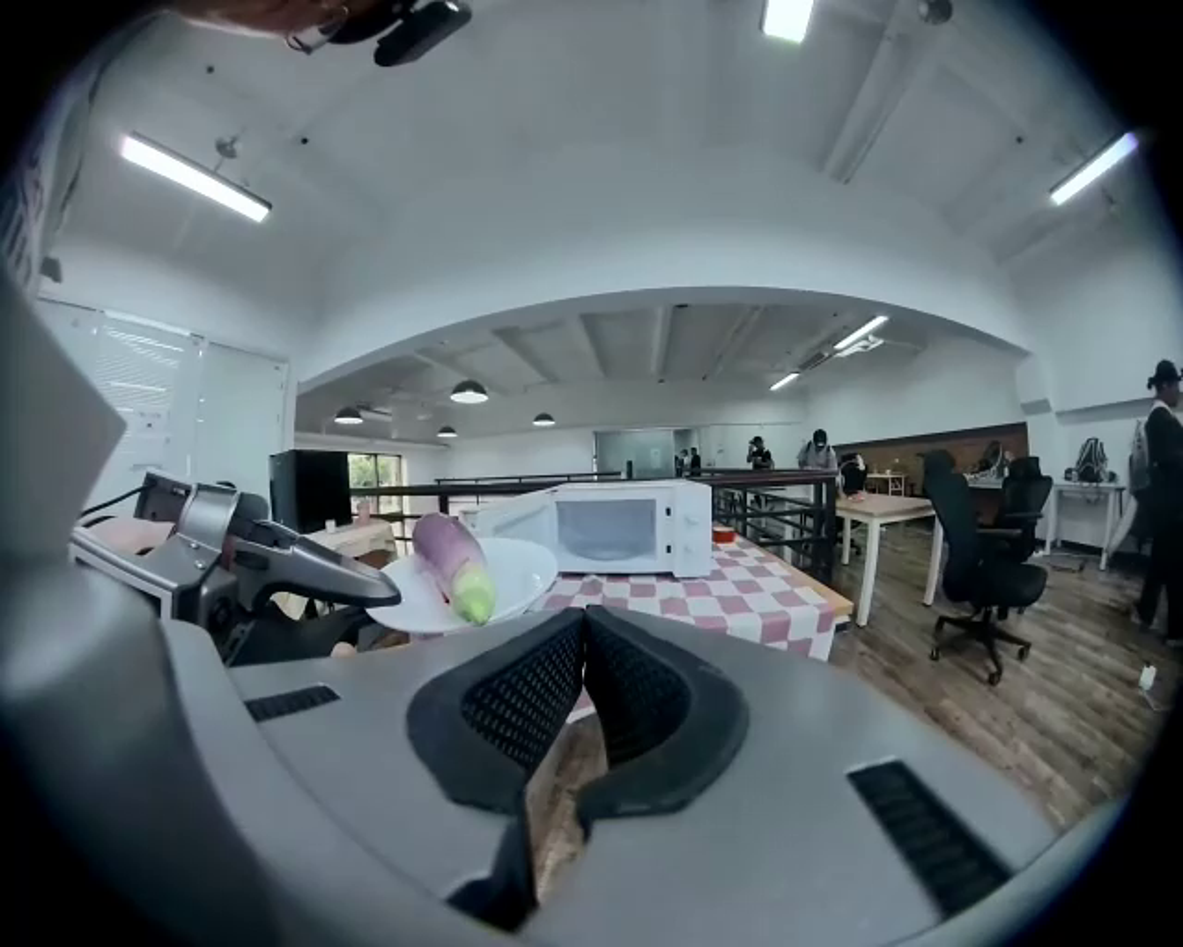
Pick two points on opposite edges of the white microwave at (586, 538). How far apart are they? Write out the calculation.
Actual size ≈ 25.6 cm
Edges: (586, 483), (586, 572)
Apparent size = 572 − 483 = 89 px
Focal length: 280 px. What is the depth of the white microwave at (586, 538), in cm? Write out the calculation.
Distance = focal length × actual size ÷ apparent size = 280 × 25.6 ÷ 89 = 80.5 cm
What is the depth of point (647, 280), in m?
1.538
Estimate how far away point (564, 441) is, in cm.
601.1
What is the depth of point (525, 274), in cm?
169.4
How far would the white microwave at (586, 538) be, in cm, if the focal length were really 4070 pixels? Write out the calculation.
Distance = focal length × actual size ÷ apparent size = 4070 × 25.6 ÷ 89 = 1170.7 cm
